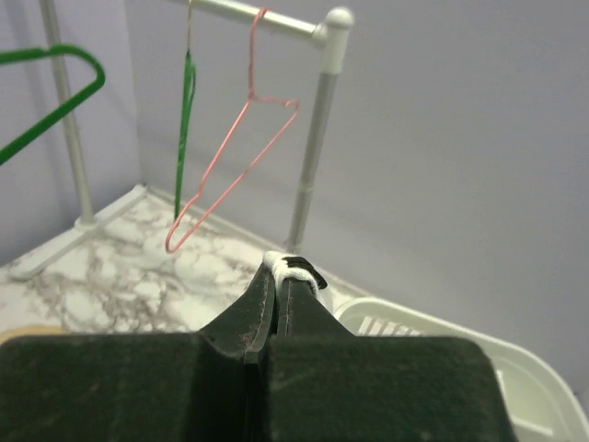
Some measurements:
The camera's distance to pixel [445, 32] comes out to 0.548 metres.
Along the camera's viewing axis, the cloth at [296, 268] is 0.131 metres out.
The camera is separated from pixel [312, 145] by 0.462 metres.
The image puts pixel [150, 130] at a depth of 0.935 metres.
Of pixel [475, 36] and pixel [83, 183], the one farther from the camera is pixel [83, 183].
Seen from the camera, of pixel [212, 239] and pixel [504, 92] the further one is pixel [212, 239].
